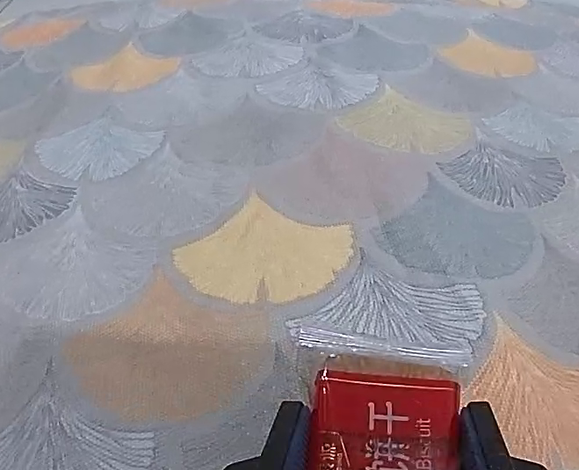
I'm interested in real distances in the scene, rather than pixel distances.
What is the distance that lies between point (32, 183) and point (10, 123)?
5.4 cm

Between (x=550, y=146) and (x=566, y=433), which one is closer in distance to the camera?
(x=566, y=433)

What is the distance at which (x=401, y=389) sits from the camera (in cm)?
11.5

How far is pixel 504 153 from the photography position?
20.8 cm

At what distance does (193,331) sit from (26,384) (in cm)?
5.1

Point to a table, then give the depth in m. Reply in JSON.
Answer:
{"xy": [229, 112], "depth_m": 0.225}

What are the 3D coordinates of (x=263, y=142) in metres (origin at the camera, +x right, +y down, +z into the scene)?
(-0.011, -0.036, 0.210)

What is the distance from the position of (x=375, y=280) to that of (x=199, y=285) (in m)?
0.053

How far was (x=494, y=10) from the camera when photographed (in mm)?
332

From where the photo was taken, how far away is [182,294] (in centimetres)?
15.7

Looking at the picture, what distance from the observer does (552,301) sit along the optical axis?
15.4cm

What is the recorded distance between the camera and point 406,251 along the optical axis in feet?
0.553

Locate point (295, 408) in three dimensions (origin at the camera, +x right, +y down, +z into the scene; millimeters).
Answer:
(1, 37, 113)

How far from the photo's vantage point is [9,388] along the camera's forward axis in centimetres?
13.4

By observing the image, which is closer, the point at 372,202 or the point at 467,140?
the point at 372,202

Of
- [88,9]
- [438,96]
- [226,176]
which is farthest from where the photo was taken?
[88,9]

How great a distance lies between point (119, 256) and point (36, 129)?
0.097 metres

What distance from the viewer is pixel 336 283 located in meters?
0.160
